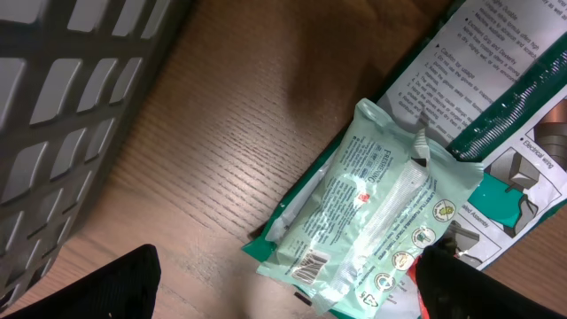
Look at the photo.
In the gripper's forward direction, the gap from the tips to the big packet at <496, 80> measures 9.2 cm.
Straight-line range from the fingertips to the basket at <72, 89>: 10.1 cm.
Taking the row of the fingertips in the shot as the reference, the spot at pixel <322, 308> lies below it.
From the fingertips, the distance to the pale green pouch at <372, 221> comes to 8.9 cm.
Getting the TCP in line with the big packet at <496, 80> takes 11.8 cm right and 4.2 cm up.
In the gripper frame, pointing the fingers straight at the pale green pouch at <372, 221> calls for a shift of 5.1 cm right and 3.4 cm down.
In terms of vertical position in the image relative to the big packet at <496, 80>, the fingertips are further down.
